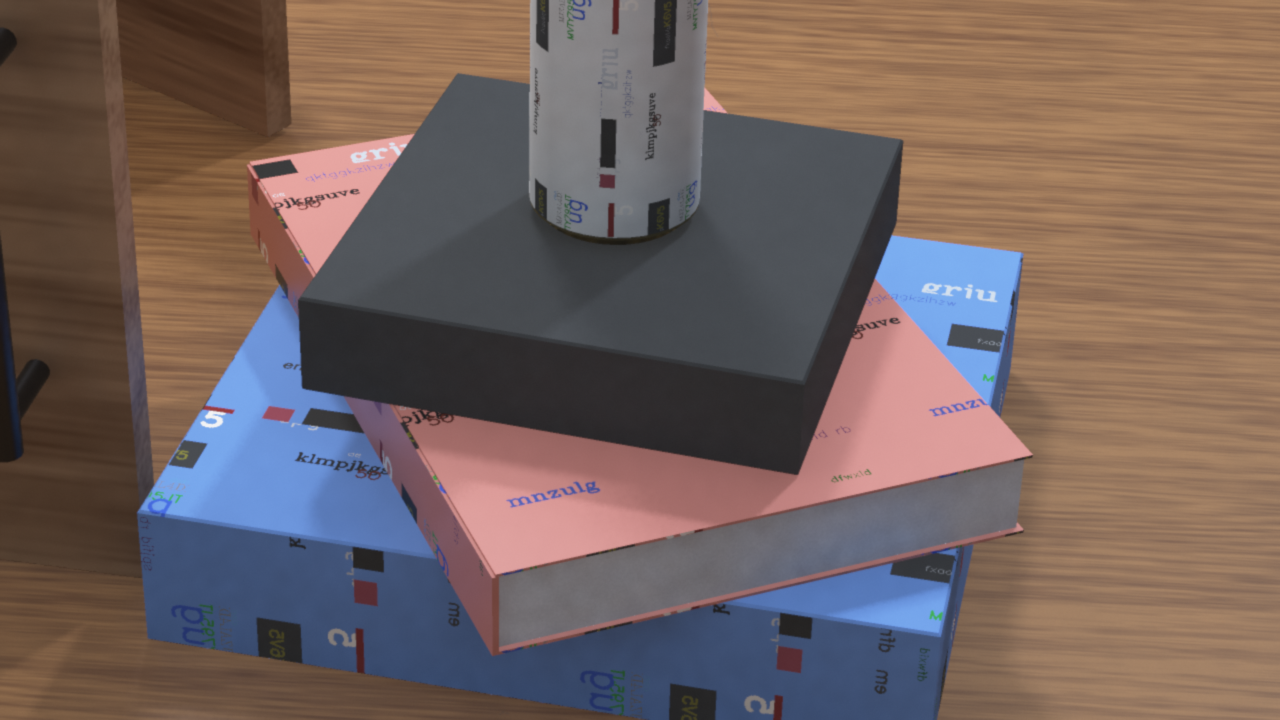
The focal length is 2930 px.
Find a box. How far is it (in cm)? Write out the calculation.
Pixel: (605, 320)
Opposite edges: (353, 221), (862, 309)
Span in pixels = √((862 - 353)² + (309 - 221)²) = 517 px
Actual span ≈ 16.0 cm
Depth = focal length × actual span / span in pixels = 2930 × 16.0 / 517 = 90.7 cm
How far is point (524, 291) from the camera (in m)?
0.874
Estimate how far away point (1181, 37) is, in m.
1.274
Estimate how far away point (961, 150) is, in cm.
118.4
